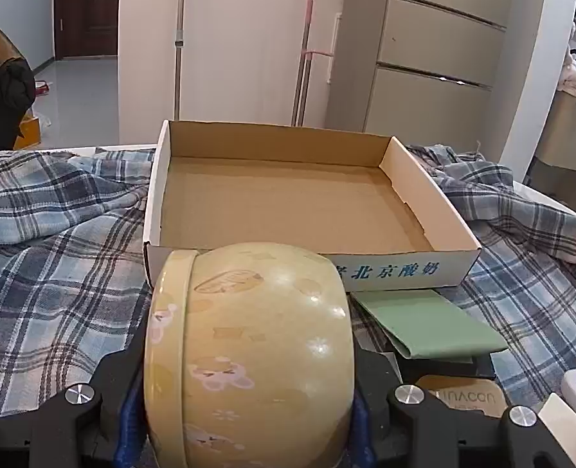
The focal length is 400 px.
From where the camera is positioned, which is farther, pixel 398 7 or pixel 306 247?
pixel 398 7

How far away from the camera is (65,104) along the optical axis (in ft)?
7.82

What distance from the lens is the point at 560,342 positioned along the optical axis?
10.06 inches

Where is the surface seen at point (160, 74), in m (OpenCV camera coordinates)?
(-0.528, -0.674, 1.506)

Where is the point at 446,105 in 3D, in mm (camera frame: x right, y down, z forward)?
(598, -466, 1330)

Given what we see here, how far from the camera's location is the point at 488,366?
20.9 centimetres

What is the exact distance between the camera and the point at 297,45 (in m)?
1.55

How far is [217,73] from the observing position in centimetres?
155.7

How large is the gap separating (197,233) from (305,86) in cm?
127.9

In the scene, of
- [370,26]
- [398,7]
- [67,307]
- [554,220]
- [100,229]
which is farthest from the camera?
[370,26]

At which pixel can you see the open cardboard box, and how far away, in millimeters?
[430, 274], 274 millimeters

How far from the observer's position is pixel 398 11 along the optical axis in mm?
1100

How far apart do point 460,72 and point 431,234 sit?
3.958ft

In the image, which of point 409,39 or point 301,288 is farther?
point 409,39

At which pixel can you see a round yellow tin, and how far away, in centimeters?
(247,360), 7.7 centimeters

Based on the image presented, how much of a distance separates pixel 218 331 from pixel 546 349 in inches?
11.21

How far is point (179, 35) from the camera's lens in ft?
4.60

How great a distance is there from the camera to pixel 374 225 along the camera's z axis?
13.43 inches

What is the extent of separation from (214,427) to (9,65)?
142.9 centimetres
